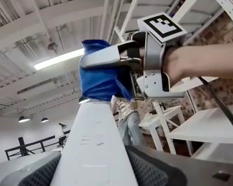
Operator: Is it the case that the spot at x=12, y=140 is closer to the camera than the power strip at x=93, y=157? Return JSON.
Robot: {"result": false}
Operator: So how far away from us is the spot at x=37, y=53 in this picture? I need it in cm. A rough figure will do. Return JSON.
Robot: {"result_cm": 208}
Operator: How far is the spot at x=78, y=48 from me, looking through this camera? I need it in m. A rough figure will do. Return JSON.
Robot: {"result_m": 1.99}
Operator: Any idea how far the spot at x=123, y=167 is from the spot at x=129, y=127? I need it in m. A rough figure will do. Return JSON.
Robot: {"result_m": 1.53}
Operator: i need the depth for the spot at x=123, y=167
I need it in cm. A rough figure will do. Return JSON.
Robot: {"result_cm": 7}
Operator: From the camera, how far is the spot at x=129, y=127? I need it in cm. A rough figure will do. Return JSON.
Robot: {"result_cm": 153}
